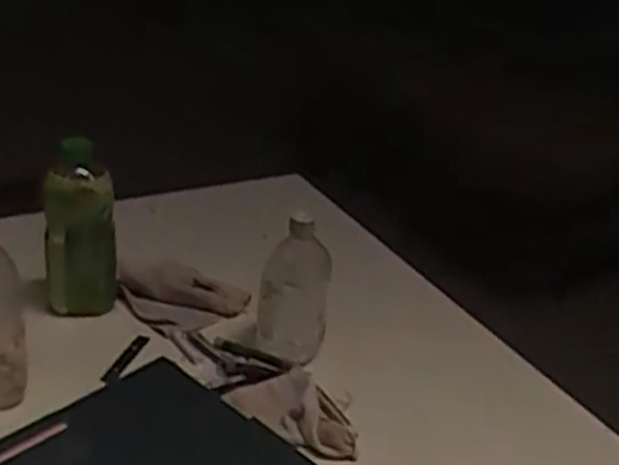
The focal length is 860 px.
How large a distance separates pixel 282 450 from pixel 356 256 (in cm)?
48.7

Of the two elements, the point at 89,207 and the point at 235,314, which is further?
the point at 235,314

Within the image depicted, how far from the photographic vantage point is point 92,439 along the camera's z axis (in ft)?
2.592

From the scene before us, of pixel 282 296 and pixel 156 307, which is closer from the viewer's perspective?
pixel 282 296

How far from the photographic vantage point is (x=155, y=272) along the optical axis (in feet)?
3.829

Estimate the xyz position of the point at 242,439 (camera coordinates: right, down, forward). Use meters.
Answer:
(-0.066, 0.206, 0.853)

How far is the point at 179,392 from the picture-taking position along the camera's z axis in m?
0.898

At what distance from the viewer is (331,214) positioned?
4.454 feet

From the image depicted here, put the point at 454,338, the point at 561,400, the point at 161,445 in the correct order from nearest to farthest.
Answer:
the point at 161,445
the point at 561,400
the point at 454,338

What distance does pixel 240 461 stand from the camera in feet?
2.690

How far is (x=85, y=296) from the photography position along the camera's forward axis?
107.1 centimetres

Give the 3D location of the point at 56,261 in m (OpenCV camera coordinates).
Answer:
(-0.318, 0.037, 1.077)

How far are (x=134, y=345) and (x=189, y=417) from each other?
8.77 inches

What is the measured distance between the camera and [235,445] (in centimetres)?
84.0

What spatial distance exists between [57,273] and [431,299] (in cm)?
51.5

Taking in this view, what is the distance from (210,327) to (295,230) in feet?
0.637

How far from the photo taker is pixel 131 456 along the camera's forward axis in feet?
2.585

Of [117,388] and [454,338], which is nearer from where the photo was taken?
[117,388]

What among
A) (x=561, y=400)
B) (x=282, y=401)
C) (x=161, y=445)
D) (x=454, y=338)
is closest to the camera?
(x=161, y=445)

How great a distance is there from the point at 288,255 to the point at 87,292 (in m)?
0.258

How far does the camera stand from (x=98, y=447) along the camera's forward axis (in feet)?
2.568

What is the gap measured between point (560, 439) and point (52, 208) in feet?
2.238

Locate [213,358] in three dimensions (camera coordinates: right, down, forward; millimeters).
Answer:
(-117, 152, 1039)
